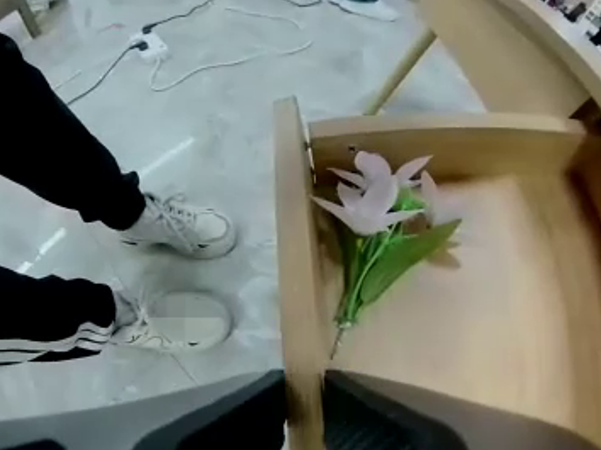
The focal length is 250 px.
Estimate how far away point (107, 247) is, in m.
0.454
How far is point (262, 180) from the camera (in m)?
0.559
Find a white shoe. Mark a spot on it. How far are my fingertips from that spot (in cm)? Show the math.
Where the fingertips would meet: at (287, 360), depth ≈ 10.7 cm
White shoe: at (199, 233), depth ≈ 43.5 cm
Ahead = object depth - fingertip depth = 43.5 - 10.7 = 32.8 cm
Right of the fingertips ≈ -17.8 cm
Down from the fingertips ≈ -6.6 cm
Straight-line distance = √(ahead² + right² + down²) = √(32.8² + (-17.8)² + (-6.6)²) = 37.9 cm
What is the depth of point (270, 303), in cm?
46.5
